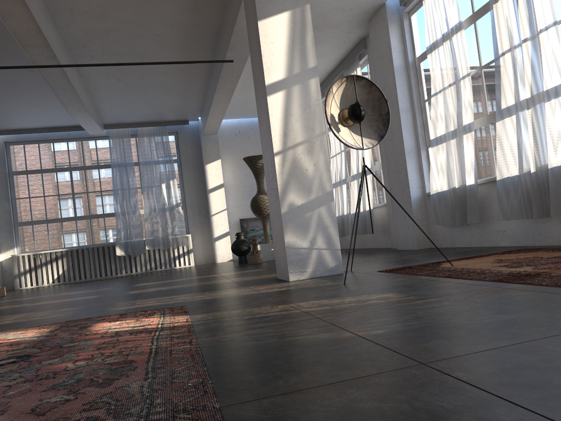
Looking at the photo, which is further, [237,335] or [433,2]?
[433,2]

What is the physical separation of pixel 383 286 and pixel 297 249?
1.58 meters

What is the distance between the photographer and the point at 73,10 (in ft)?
22.3

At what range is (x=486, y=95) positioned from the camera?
6195 mm

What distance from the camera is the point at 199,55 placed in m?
8.91

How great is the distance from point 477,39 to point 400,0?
1874mm

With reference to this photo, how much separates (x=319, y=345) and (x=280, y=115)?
11.4ft

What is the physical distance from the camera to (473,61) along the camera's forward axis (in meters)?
6.36

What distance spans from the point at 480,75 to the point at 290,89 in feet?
9.04

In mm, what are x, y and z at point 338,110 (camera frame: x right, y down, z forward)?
(363, -1085, 4759)

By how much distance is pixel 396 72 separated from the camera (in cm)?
772

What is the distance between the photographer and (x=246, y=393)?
1.43m

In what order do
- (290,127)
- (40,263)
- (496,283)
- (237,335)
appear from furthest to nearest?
(40,263) → (290,127) → (496,283) → (237,335)

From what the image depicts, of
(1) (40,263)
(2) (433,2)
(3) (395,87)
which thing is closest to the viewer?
(2) (433,2)

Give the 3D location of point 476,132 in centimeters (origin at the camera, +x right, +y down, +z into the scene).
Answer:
(233, -118, 646)

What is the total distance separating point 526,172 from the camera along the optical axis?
5324 millimetres

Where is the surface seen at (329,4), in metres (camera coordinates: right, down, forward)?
(0.44, -3.38, 7.56)

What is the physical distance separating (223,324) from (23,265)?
11.2m

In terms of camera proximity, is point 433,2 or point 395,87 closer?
point 433,2

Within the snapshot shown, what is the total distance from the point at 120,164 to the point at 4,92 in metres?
3.57

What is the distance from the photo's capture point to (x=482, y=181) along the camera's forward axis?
6.20 metres

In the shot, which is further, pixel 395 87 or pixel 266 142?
pixel 395 87

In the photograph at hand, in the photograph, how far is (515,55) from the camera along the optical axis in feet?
17.8
